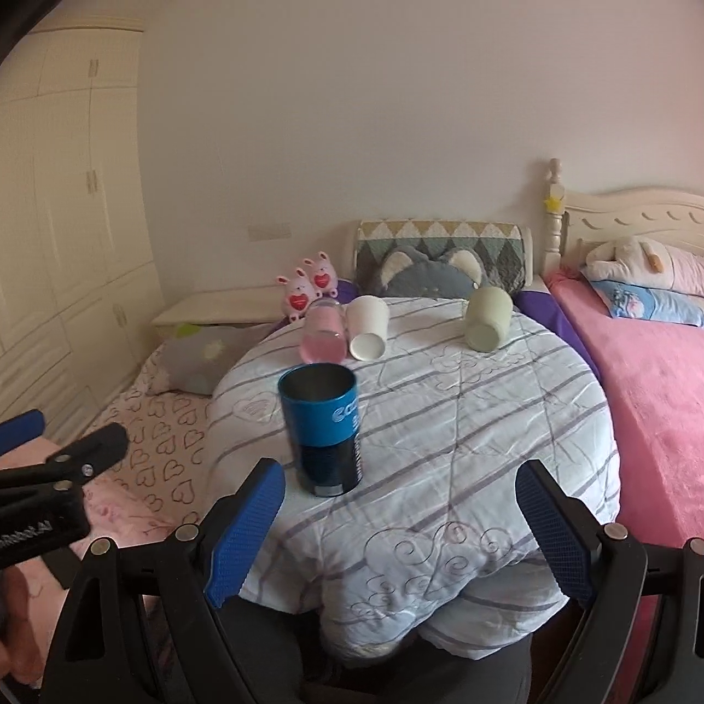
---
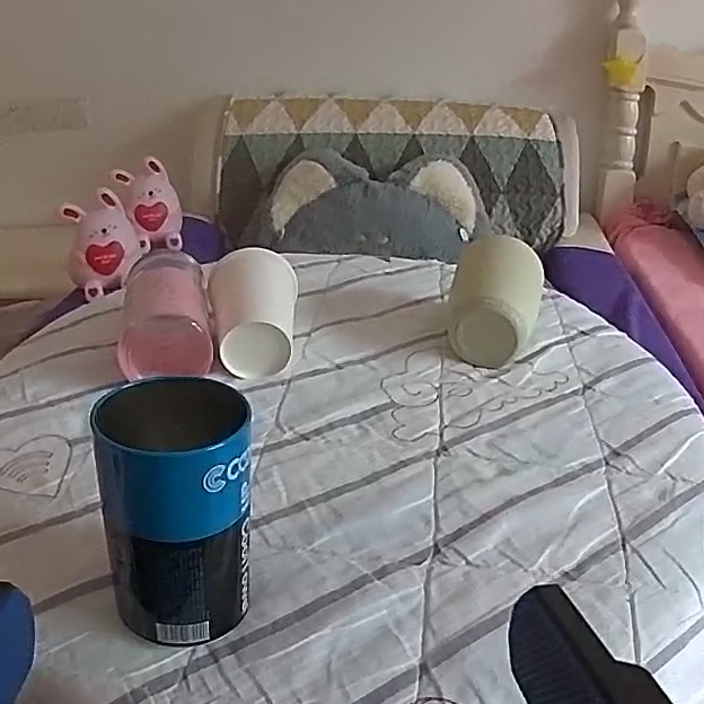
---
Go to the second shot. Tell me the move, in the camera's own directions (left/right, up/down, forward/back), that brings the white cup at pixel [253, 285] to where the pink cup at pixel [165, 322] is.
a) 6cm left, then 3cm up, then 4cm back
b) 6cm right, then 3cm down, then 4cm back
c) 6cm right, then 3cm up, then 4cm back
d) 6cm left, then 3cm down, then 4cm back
d
